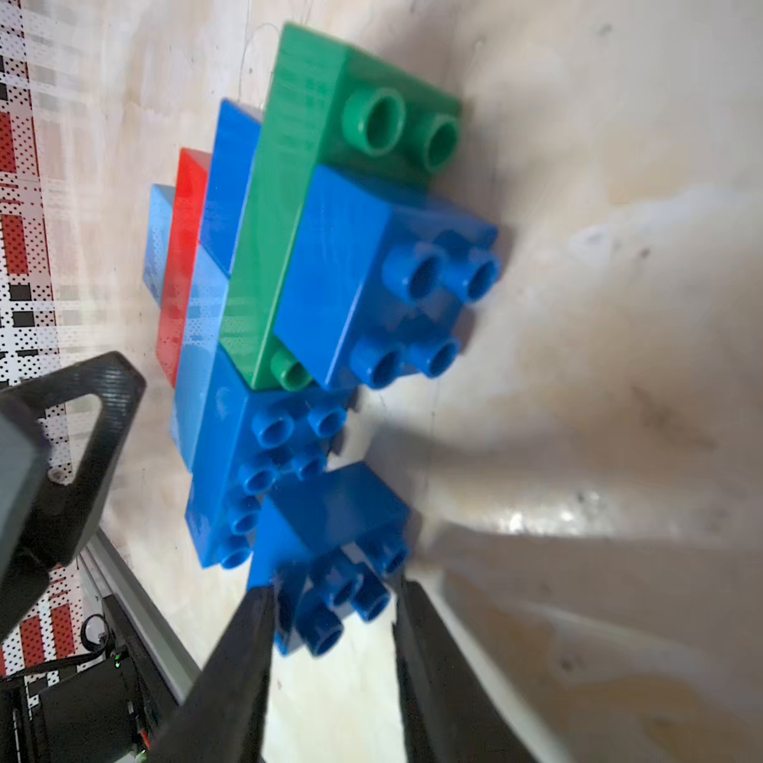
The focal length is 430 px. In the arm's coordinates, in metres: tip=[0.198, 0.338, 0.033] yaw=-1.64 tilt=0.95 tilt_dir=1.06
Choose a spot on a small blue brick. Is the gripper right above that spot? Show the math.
Small blue brick: at (329, 522)
Going straight down, the gripper lands at: (330, 619)
Error right in the picture: about -0.003 m
Error up in the picture: about 0.019 m
Picture right, in the arm's axes = (cos(yaw), sin(yaw)) = (cos(-1.64), sin(-1.64)) = (-0.069, -0.998)
Picture up, in the arm's axes = (-sin(yaw), cos(yaw)) = (0.998, -0.069)
Move = error right * picture right + error up * picture up = -0.003 * (-0.069, -0.998) + 0.019 * (0.998, -0.069) = (0.019, 0.002) m
New position = tip + move = (0.198, 0.338) + (0.019, 0.002) = (0.217, 0.340) m
Length of the move = sqrt(0.019^2 + 0.002^2) = 0.019 m
Lined up (within 0.02 m)? 0.019 < 0.02, so yes
